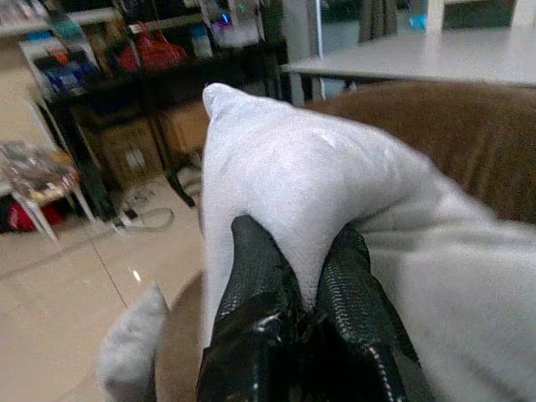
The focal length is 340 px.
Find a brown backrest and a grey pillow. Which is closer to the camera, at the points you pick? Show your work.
Brown backrest: at (475, 129), depth ≈ 57.5 cm
Grey pillow: at (126, 366), depth ≈ 65.1 cm
Compare the depths: 57.5 < 65.1
Closer: brown backrest
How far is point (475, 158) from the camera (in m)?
0.56
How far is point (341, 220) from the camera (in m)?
0.07
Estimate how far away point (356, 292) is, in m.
0.06
